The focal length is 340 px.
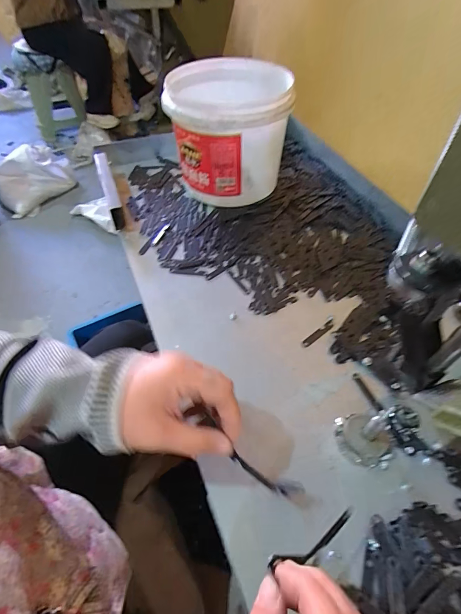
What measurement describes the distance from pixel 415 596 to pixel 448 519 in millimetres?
68

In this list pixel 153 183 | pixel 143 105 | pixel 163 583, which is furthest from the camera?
pixel 143 105

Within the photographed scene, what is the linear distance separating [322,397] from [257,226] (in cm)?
28.4

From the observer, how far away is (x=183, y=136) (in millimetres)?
493

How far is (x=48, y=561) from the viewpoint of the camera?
9.66 inches

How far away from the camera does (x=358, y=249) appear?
1.603 ft

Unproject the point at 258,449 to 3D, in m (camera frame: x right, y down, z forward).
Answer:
(0.026, 0.131, 0.314)

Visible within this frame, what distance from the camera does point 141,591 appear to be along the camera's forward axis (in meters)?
0.456

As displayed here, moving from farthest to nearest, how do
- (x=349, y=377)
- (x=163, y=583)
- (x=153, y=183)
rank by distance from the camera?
(x=153, y=183) > (x=163, y=583) > (x=349, y=377)

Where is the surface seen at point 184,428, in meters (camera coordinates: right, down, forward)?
(-0.033, 0.089, 0.249)

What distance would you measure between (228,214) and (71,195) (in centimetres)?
157.6

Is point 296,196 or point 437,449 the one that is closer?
point 437,449

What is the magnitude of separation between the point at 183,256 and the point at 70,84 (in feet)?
7.587

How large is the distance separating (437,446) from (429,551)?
9.1cm

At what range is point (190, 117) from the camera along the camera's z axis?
456 mm

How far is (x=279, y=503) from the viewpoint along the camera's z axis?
293mm

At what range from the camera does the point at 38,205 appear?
1804 mm

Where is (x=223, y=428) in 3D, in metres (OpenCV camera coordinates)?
(-0.005, 0.093, 0.260)

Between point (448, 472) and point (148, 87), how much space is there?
102.96 inches

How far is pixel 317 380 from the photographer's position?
365mm

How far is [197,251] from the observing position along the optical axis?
0.486m

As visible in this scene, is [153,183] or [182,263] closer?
[182,263]

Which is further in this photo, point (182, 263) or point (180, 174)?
point (180, 174)
